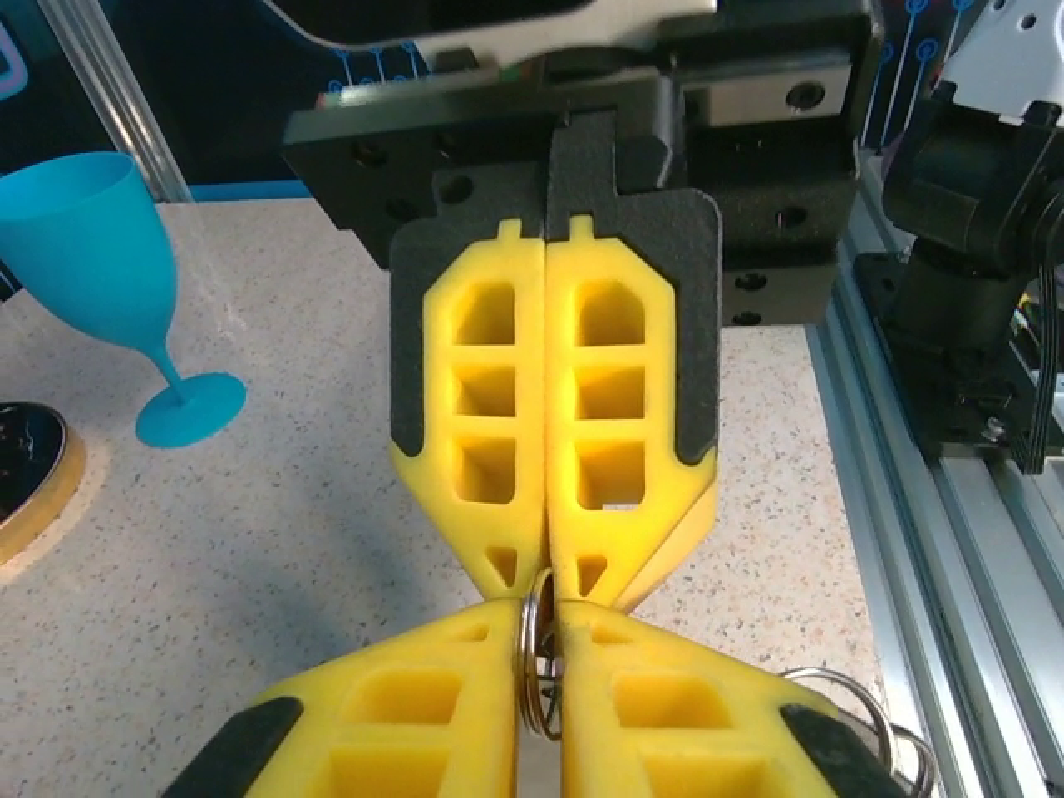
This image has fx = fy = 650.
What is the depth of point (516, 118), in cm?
10.3
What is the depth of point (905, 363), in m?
0.390
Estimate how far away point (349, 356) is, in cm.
47.4
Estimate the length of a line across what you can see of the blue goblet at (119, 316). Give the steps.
Actual size ≈ 18.3 cm
Edges: (44, 161), (181, 444)
Size in the image = √((181 − 44)² + (444 − 161)²) = 314 px
